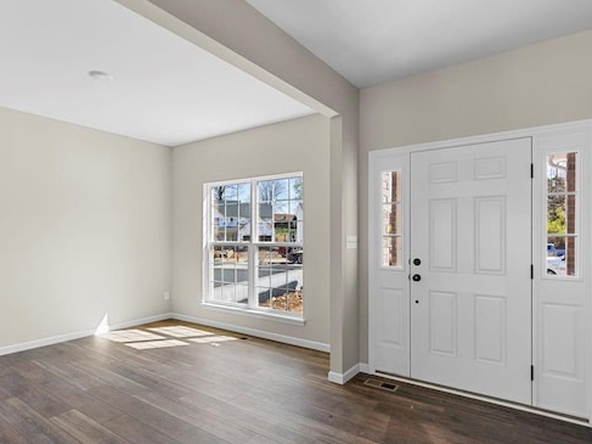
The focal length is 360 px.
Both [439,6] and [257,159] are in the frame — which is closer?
[439,6]

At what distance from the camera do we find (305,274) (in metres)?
4.28

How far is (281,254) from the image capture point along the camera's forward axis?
466 cm

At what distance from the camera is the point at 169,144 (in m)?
5.68

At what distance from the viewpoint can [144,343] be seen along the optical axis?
4.37 m

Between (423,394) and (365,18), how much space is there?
2.86m

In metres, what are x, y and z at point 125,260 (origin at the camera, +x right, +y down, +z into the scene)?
(-2.44, 0.57, 5.19)

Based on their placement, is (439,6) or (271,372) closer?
(439,6)

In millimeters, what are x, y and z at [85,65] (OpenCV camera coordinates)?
(-1736, -1290, 3069)

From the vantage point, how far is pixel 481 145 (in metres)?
2.88

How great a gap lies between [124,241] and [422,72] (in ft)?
14.4

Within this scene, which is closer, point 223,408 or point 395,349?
point 223,408

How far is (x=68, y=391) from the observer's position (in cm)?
306

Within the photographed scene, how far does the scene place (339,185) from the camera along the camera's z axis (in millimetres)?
3273

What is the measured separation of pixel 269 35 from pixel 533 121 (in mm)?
2022

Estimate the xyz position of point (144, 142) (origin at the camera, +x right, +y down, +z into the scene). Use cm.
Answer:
(-226, -117, 546)

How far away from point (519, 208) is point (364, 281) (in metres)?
1.44

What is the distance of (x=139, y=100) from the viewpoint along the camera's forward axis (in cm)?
382

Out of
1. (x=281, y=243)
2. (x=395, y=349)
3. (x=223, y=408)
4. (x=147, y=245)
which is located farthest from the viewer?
(x=147, y=245)

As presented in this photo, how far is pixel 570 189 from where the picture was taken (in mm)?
2538

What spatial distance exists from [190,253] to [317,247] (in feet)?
7.55

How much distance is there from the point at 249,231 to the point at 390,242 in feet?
7.40

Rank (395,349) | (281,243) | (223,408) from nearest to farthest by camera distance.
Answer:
(223,408)
(395,349)
(281,243)
